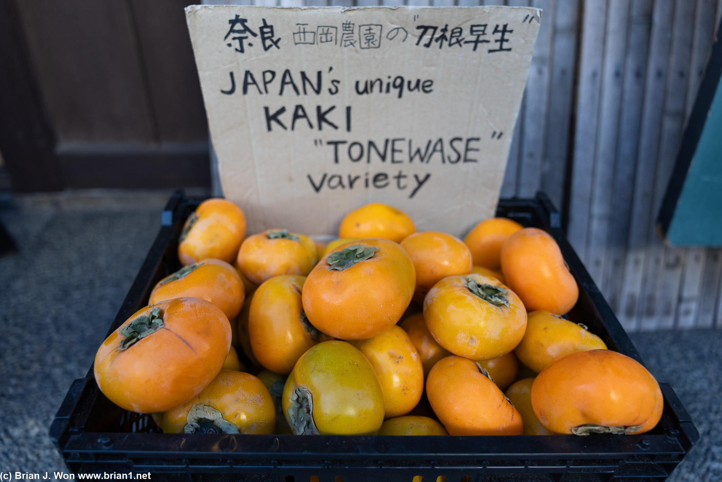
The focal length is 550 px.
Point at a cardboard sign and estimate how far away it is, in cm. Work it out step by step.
Pixel: (362, 110)
Edge pixels: (206, 110), (518, 110)
Apparent size = 518 - 206 = 312 px
True size ~ 26.3 cm
Depth = focal length * true size / apparent size = 550 * 26.3 / 312 = 46.4 cm
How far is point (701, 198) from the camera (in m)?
0.574
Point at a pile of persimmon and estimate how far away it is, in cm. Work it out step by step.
Pixel: (372, 337)
Edge pixels: (112, 333), (658, 385)
Apparent size = sqrt((658 - 112)**2 + (385 - 333)**2) = 548 px
True size ~ 34.9 cm
Depth = focal length * true size / apparent size = 550 * 34.9 / 548 = 35.0 cm
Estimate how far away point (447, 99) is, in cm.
46.6
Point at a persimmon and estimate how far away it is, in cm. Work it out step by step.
Pixel: (162, 354)
Edge pixels: (100, 390), (226, 318)
Apparent size = sqrt((226 - 100)**2 + (390 - 318)**2) = 145 px
True size ~ 8.0 cm
Depth = focal length * true size / apparent size = 550 * 8.0 / 145 = 30.3 cm
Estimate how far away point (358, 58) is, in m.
0.442
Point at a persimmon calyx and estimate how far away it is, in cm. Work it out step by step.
Pixel: (604, 429)
Edge pixels: (572, 430), (641, 428)
Apparent size = sqrt((641 - 572)**2 + (430 - 428)**2) = 69 px
True size ~ 3.8 cm
Depth = focal length * true size / apparent size = 550 * 3.8 / 69 = 30.3 cm
